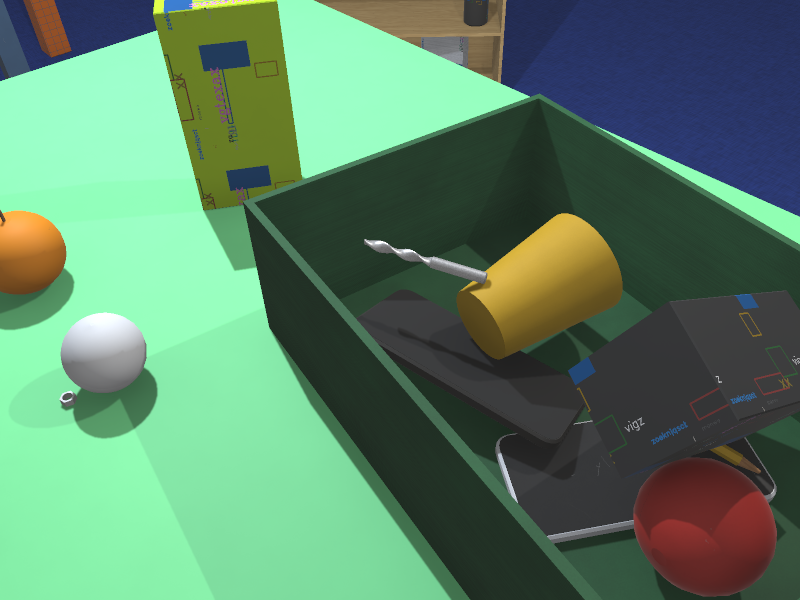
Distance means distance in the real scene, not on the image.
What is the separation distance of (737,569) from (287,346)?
1.071 ft

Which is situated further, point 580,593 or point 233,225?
point 233,225

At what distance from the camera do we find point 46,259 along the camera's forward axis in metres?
0.587

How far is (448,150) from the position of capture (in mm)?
566

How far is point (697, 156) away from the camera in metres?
2.278

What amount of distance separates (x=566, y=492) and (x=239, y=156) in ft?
1.344

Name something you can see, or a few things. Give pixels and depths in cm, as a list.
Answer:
- phone [472, 371]: 49.1 cm
- ball [103, 352]: 49.6 cm

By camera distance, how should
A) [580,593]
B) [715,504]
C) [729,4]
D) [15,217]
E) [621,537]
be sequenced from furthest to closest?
[729,4], [15,217], [621,537], [715,504], [580,593]

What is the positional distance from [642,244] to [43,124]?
0.661 metres

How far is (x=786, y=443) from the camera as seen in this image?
1.575 feet

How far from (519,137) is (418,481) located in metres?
0.316

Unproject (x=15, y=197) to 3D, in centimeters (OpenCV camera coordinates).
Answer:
(-37.6, -10.0, 72.0)

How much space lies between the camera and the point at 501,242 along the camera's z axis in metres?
0.642

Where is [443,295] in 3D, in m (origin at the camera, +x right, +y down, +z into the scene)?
(0.035, -0.004, 0.594)

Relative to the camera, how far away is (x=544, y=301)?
477 millimetres

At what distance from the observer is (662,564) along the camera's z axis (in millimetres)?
387

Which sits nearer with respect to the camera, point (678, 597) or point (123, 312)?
point (678, 597)

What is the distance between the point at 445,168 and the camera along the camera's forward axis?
576 mm
